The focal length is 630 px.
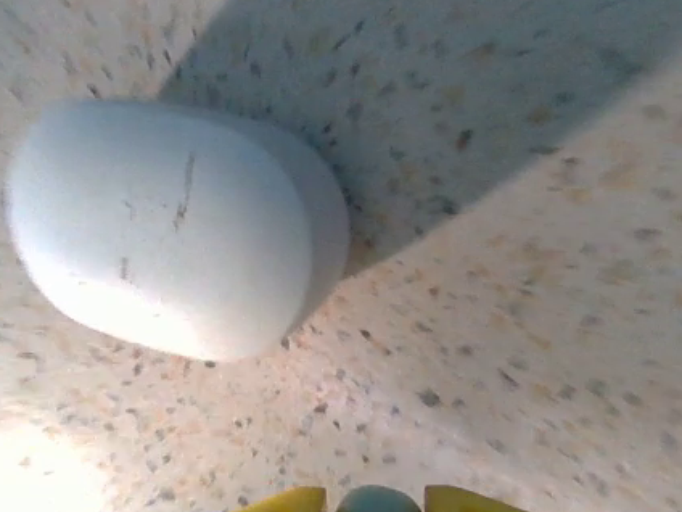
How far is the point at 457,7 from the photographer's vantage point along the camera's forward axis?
103 millimetres

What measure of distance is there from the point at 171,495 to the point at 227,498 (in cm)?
1.5

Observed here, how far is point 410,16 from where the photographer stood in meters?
0.106

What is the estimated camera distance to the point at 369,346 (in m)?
0.121

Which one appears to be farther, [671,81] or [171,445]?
[171,445]

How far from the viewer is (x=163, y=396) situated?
5.54 inches

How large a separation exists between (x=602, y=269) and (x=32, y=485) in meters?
0.148

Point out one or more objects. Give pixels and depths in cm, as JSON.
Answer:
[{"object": "closed white case", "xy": [169, 245], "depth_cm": 9.9}]

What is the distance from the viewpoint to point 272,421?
0.132 metres

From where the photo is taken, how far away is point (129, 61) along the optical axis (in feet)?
0.417

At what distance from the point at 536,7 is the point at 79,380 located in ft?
0.410

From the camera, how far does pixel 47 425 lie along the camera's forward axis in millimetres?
155

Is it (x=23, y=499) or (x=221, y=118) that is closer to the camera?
(x=221, y=118)

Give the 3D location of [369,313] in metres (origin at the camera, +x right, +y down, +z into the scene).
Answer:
(0.005, 0.011, 0.119)

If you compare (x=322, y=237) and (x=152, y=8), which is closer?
(x=322, y=237)

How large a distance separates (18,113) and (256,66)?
58 millimetres

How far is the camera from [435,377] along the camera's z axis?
0.384 feet

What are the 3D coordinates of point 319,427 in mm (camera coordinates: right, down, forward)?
(-4, 35, 128)
